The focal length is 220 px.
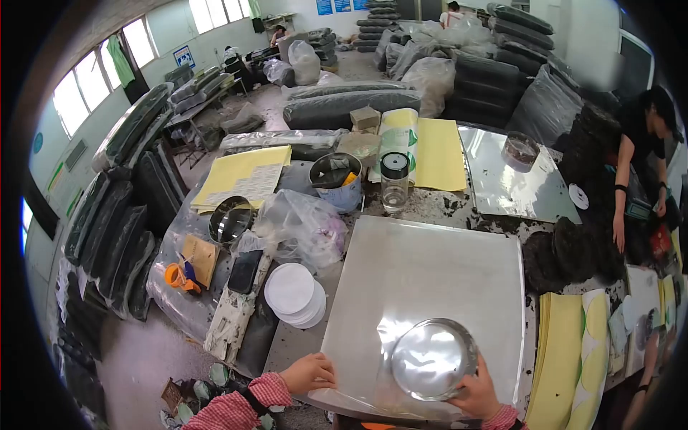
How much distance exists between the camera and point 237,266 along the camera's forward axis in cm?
53.0

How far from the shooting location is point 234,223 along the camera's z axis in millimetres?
689

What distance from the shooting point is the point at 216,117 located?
2.440m

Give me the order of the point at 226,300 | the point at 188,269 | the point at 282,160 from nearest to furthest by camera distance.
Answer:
the point at 226,300 < the point at 188,269 < the point at 282,160

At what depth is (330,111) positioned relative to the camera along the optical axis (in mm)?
1049

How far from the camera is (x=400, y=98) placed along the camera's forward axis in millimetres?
954

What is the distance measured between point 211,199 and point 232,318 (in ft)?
1.661

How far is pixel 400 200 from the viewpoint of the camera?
2.217 feet

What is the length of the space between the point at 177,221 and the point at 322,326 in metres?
0.786

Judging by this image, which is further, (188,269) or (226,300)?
(188,269)

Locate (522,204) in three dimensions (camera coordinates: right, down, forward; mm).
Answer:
(576, -71, 631)

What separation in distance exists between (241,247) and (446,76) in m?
2.080

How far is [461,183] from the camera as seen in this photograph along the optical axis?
0.706m

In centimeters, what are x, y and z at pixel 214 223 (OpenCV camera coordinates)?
(-50.0, -0.2, 63.7)

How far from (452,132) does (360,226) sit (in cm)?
62.7

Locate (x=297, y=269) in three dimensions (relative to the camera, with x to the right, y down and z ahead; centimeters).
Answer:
(-15.4, 11.1, 52.2)

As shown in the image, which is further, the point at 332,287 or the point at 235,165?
the point at 235,165

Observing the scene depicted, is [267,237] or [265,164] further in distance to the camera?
[265,164]

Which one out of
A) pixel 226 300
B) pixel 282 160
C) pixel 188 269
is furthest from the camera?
pixel 282 160

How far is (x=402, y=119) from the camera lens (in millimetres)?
921

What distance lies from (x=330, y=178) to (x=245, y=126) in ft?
7.882

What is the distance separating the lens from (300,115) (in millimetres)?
1074

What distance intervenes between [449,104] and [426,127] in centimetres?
134.1
